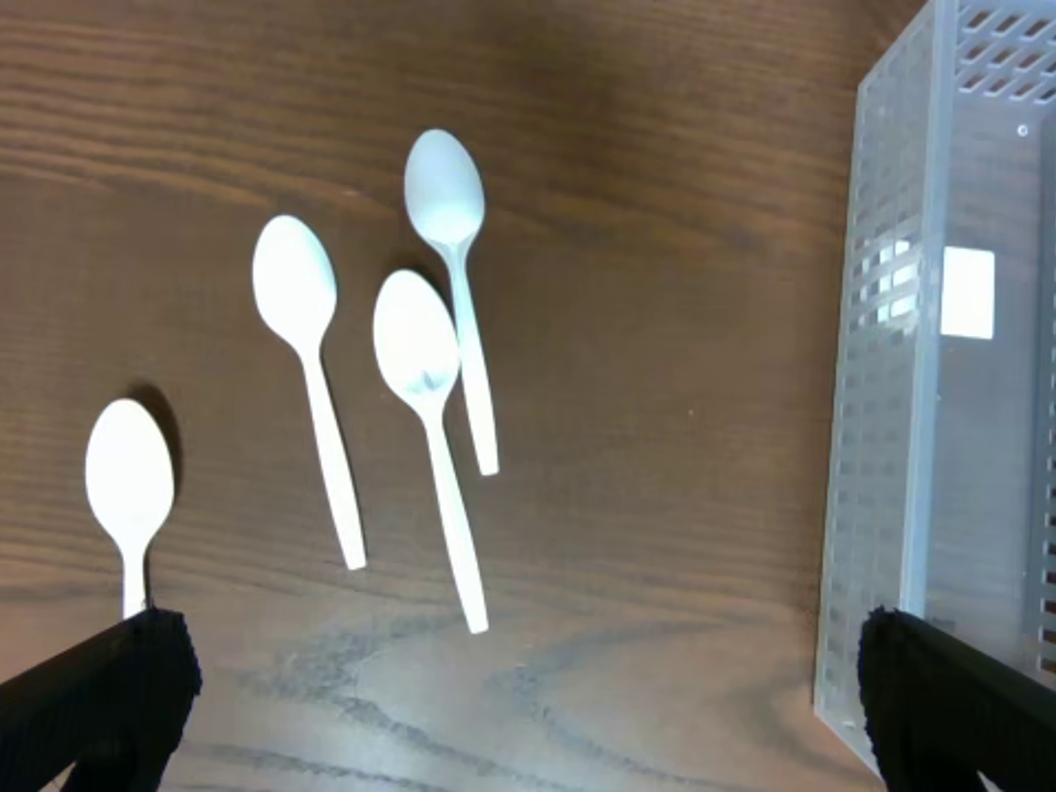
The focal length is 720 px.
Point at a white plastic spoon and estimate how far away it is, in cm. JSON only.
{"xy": [128, 474], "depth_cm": 32.0}
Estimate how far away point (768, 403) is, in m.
0.348
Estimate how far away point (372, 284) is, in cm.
34.0
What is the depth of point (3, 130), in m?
0.335
